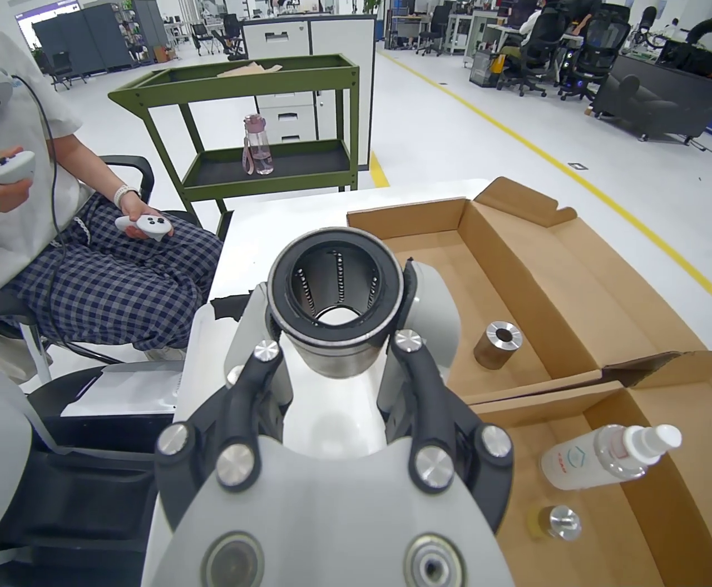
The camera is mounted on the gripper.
Looking through the camera, the point at (272,18) is about 57.5in away.
Seen from the camera, the point at (112,308) lies at a depth of 19.3in.
Judging by eye, the point at (505,14) is 133.2in from the camera.
The point at (564,299) has a depth from the camera of 12.3in.
The 3D distance between the point at (114,360) and the point at (172,123) comes to 128.7in.
Straight-line distance, the point at (564,299) to the point at (505,14): 209.9in.
The vector from the point at (112,308) to the point at (325,348) has a length of 23.2in.
Out of the point at (325,348) and the point at (172,123), closest to the camera is the point at (325,348).
